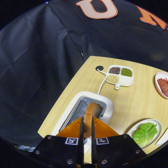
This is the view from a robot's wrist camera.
The direct distance between the pale wood-grain counter at x=136, y=102 and the white four-compartment dish at x=127, y=81 works out to 6 inches.
The z-distance from the camera to the spot at x=122, y=55 is 23 inches.
Between the pale wood-grain counter at x=136, y=102 and the white four-compartment dish at x=127, y=81, the greater distance from the camera belongs to the white four-compartment dish.
Relative to the camera, the spot at x=110, y=56 sits at a depth of 28 inches.
Depth-wise, of the spot at x=110, y=118 and the spot at x=30, y=67, the nearer is the spot at x=110, y=118.
A straight line from the spot at x=69, y=126 to the spot at x=140, y=52 would be 27 inches long.
